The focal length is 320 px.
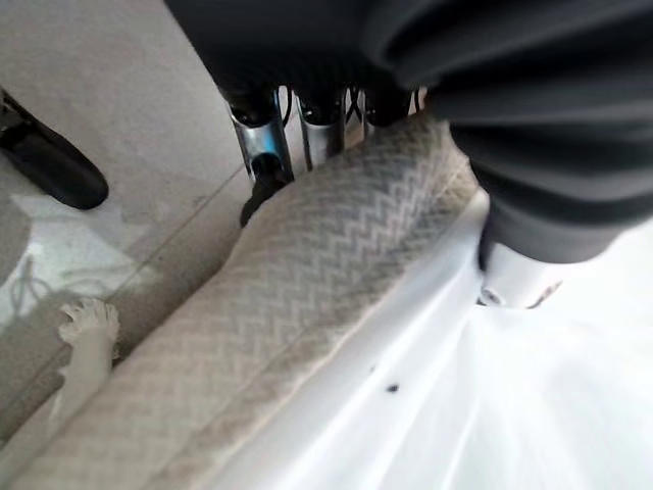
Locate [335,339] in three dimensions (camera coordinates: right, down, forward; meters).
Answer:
(0.000, 0.017, 0.071)

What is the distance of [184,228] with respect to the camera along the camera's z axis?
1.809ft

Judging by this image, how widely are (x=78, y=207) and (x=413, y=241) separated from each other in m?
0.578

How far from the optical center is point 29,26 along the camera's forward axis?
1.506 feet

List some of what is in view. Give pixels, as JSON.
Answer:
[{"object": "woven herringbone blanket", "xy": [307, 297]}]

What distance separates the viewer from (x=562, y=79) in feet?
0.141

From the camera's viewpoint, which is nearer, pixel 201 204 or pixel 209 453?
pixel 209 453

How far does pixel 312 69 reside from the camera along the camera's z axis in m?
0.072

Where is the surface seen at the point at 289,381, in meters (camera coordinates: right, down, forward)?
(-0.009, 0.025, 0.066)

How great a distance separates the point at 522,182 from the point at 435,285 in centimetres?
3.3

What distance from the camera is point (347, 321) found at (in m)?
0.073

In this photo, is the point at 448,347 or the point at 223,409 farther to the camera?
the point at 448,347

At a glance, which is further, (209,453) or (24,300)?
(24,300)

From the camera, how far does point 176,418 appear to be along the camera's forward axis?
0.209 ft

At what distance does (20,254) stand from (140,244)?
0.150 m

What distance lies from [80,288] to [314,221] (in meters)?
0.559

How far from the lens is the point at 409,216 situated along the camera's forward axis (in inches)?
3.45

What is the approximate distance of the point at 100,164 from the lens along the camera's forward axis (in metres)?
0.502
